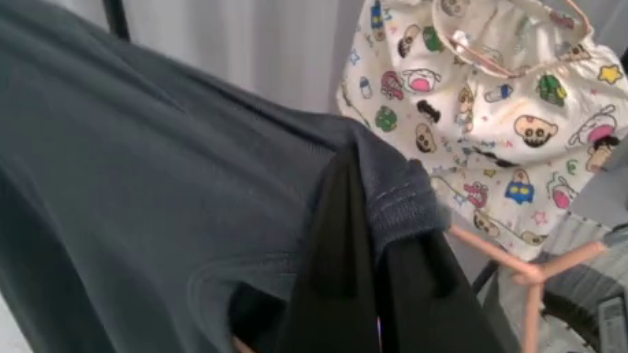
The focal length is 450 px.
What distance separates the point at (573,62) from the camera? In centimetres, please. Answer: ~49.8 cm
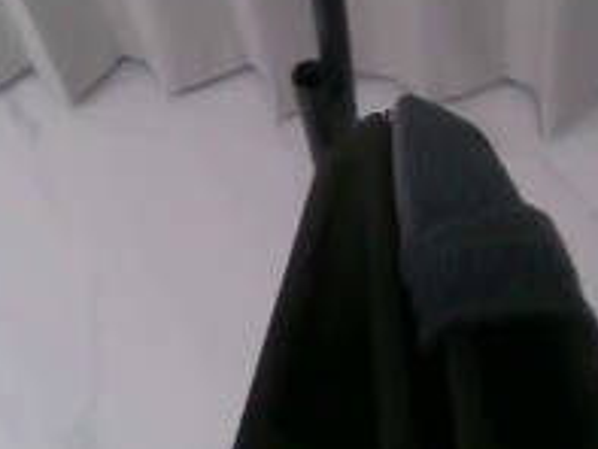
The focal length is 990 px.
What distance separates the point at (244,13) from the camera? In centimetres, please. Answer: ~147.3 cm
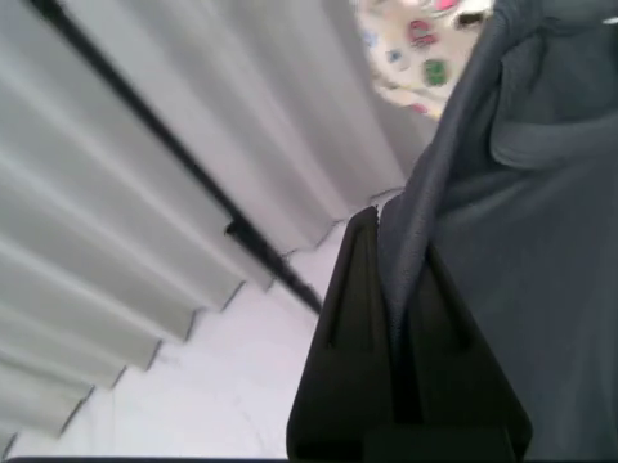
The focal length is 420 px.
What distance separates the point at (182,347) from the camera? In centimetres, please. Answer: ~157.2 cm
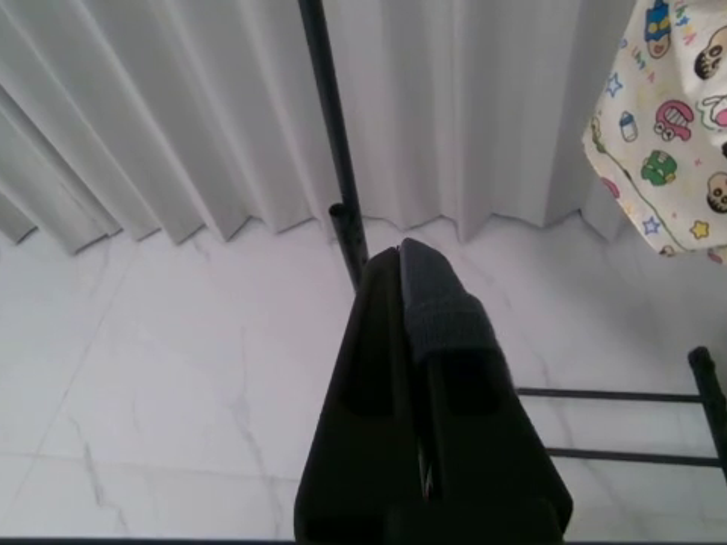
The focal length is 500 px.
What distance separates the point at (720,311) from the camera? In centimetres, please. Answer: ~125.5 cm
